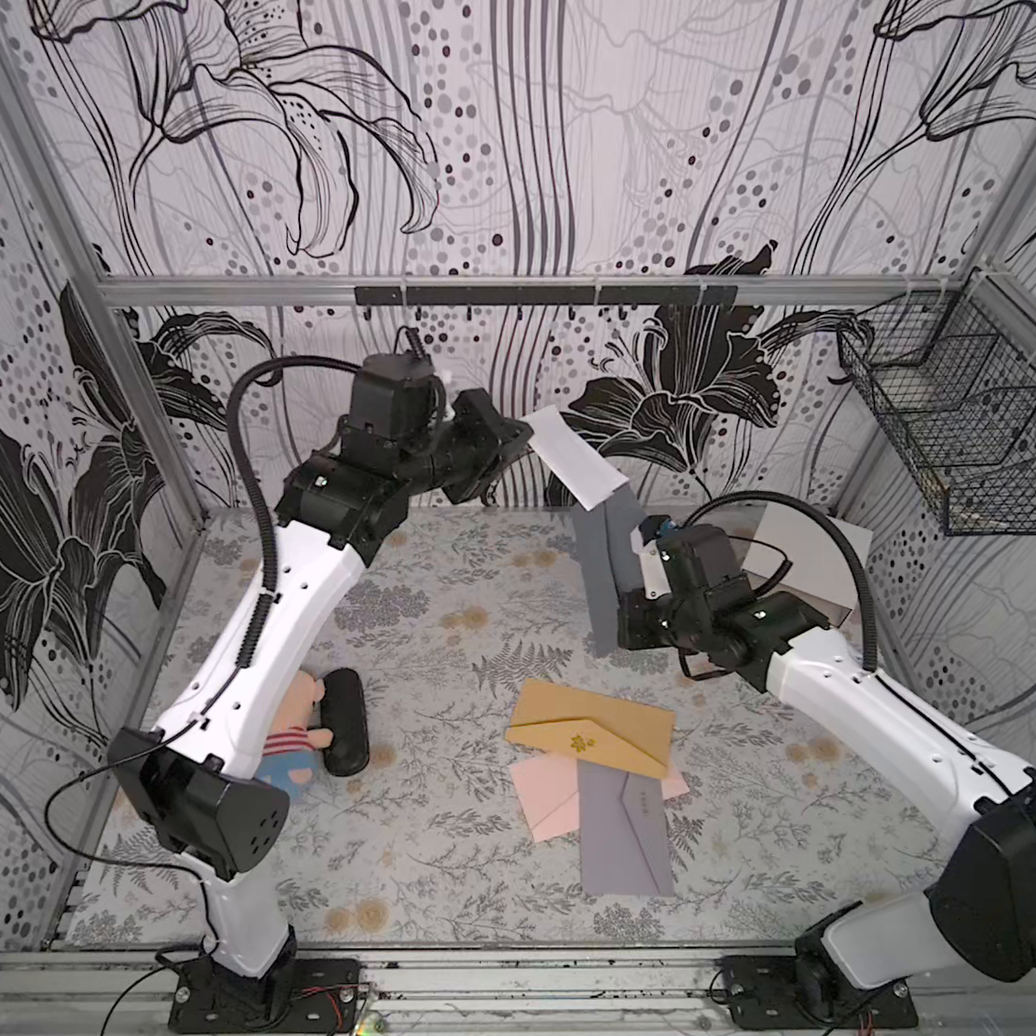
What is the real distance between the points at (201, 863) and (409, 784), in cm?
41.1
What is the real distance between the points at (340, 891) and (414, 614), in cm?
42.0
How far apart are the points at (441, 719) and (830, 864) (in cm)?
53.1
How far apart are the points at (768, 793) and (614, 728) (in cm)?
21.6
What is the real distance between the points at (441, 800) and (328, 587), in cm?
50.5
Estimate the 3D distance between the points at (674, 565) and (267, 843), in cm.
42.9
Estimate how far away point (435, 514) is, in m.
1.253
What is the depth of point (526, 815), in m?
0.880
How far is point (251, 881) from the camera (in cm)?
56.4
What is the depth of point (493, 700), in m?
0.995
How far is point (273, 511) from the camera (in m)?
0.505
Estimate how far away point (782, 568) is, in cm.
68.8
